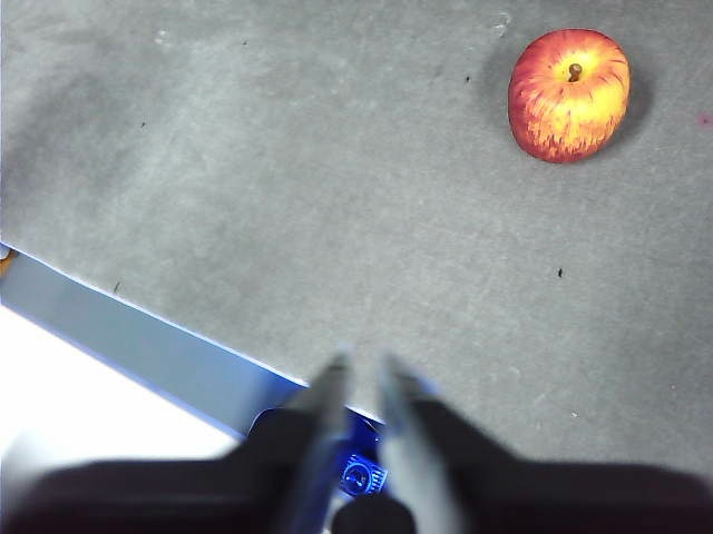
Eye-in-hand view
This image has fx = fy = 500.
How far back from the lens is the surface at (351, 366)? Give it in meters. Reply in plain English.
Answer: The surface at (351, 366) lies at roughly 0.343 m from the camera.
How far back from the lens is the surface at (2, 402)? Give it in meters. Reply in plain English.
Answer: The surface at (2, 402) lies at roughly 0.431 m from the camera.
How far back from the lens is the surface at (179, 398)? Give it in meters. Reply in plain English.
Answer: The surface at (179, 398) lies at roughly 0.379 m from the camera.
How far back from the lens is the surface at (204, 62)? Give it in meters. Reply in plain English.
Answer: The surface at (204, 62) lies at roughly 0.473 m from the camera.
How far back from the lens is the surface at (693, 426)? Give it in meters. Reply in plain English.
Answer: The surface at (693, 426) lies at roughly 0.274 m from the camera.
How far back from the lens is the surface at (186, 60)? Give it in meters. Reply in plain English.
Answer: The surface at (186, 60) lies at roughly 0.481 m from the camera.
